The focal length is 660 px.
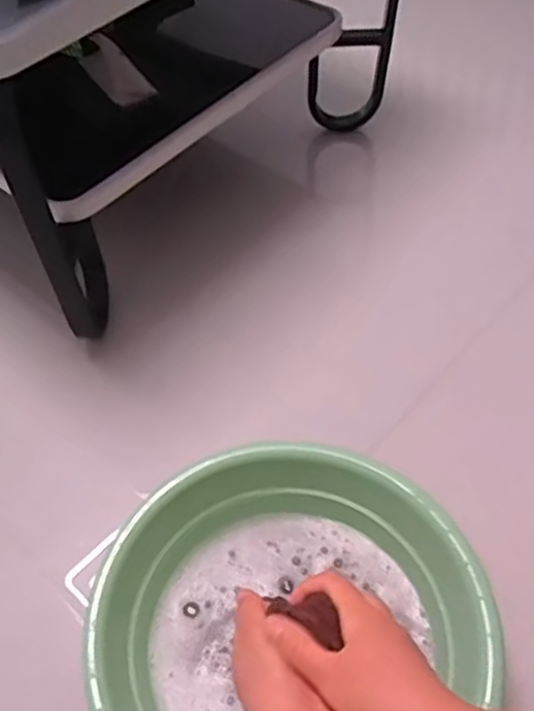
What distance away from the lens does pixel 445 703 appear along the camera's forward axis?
34.3 cm

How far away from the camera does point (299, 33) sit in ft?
3.647

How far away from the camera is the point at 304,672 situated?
38.3 centimetres

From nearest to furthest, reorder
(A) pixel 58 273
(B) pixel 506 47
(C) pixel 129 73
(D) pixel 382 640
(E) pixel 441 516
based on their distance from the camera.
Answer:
1. (D) pixel 382 640
2. (E) pixel 441 516
3. (A) pixel 58 273
4. (C) pixel 129 73
5. (B) pixel 506 47

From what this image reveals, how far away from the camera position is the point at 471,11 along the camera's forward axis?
154.9 centimetres

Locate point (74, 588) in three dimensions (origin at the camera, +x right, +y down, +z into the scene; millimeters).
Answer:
(-231, 280, 781)

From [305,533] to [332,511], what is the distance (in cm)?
3.7

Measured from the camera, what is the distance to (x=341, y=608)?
0.407 m

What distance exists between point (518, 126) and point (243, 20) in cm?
77.7

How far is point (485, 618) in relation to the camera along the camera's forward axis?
572 millimetres

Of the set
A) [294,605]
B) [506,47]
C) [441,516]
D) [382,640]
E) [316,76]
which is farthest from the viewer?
[506,47]

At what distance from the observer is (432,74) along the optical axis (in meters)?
1.637

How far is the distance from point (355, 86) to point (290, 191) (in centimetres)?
29.8

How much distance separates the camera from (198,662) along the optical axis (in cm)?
62.8

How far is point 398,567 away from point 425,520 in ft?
0.226

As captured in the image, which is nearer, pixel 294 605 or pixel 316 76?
pixel 294 605

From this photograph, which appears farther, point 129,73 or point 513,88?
point 513,88

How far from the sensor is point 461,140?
5.397 ft

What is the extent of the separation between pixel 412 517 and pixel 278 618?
0.270 meters

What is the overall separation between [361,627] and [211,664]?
29.2 centimetres

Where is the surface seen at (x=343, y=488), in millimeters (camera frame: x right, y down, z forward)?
(77, 136, 675)

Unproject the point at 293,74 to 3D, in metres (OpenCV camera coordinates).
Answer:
(0.041, -0.444, 1.058)

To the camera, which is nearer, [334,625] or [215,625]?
[334,625]
